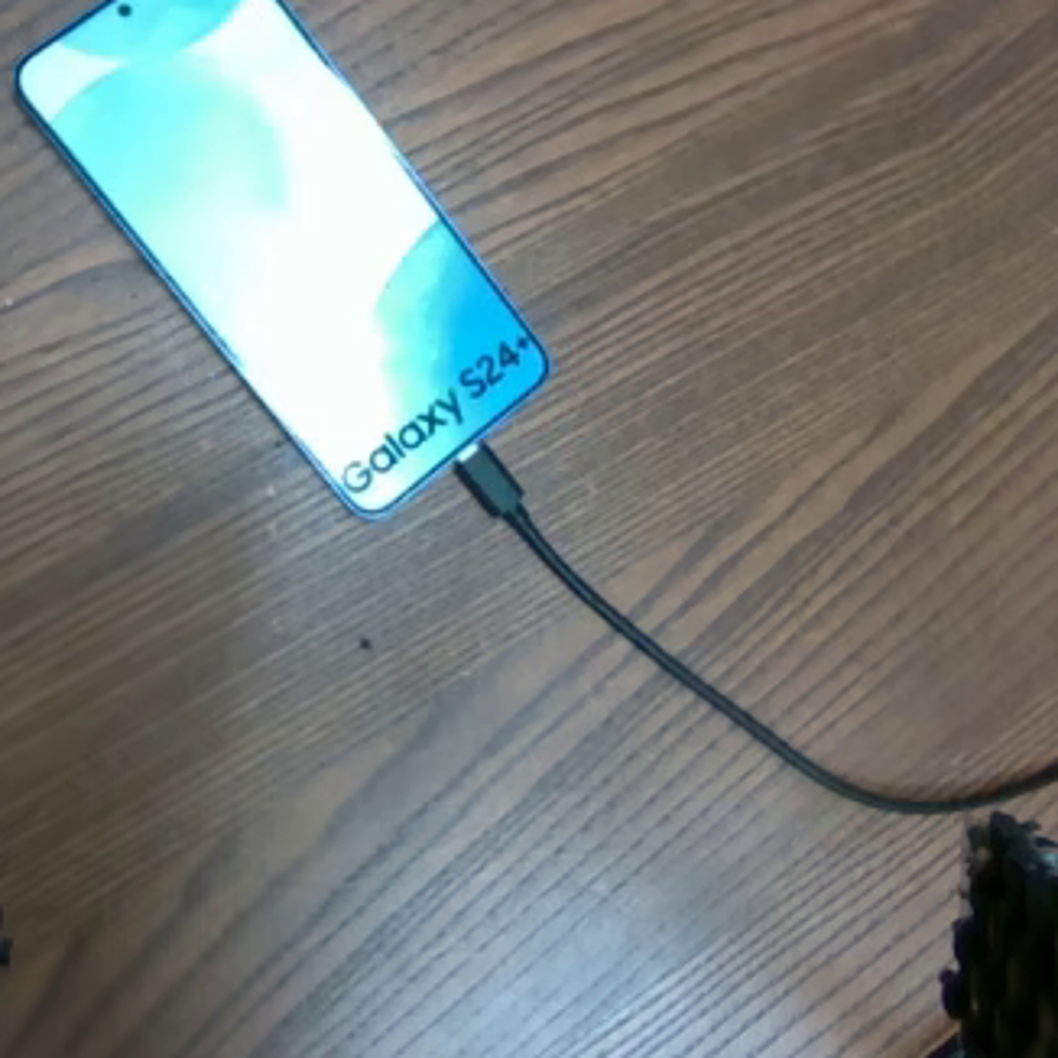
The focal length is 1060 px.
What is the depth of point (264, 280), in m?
0.30
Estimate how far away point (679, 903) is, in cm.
34.5
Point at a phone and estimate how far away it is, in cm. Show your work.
Pixel: (202, 115)
Edge pixels: (185, 303), (391, 140)
Size in pixels = sqrt((391 - 185)^2 + (303 - 140)^2) = 263 px
Real size: about 7.6 cm
Distance from the camera = focal length * real size / size in pixels = 1060 * 7.6 / 263 = 30.6 cm
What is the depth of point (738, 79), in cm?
34.1
